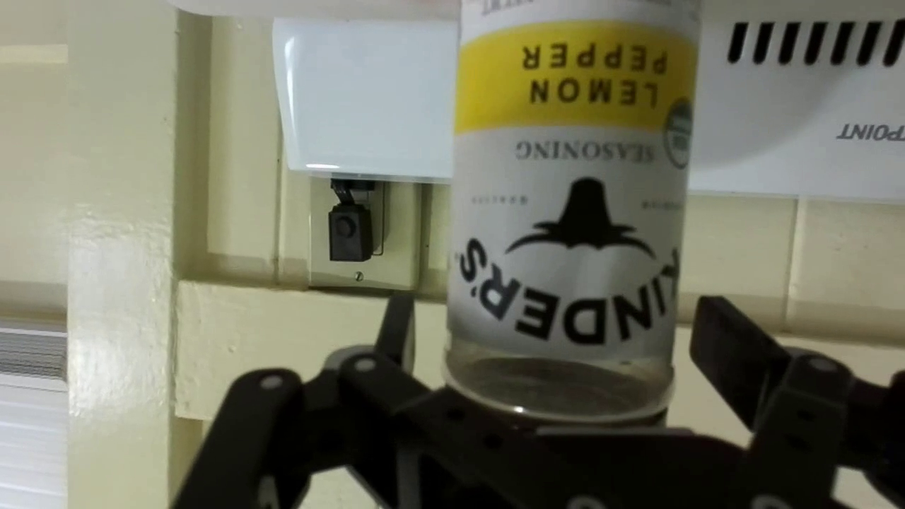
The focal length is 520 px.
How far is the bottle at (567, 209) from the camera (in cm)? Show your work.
True size ~ 5.9 cm
Edge pixels: (451, 204), (683, 215)
Size in pixels = sqrt((683 - 451)**2 + (215 - 204)**2) = 232 px
Depth = focal length * true size / size in pixels = 520 * 5.9 / 232 = 13.2 cm
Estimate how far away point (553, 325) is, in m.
0.124
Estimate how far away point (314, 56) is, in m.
0.276
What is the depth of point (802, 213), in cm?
30.4
